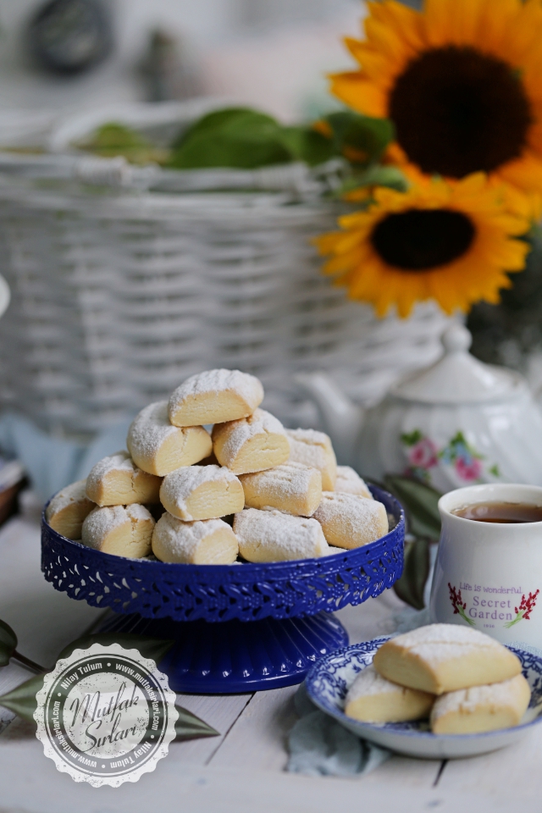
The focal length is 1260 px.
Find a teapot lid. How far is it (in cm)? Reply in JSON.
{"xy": [458, 375], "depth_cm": 98.3}
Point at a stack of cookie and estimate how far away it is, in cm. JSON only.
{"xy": [219, 483], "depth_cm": 72.1}
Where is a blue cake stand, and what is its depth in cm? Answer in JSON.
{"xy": [229, 606], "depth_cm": 70.0}
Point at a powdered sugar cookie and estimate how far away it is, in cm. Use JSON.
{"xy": [445, 658], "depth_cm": 66.3}
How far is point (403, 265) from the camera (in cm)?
101.6
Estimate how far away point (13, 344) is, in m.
1.10
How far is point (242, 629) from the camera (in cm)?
76.9
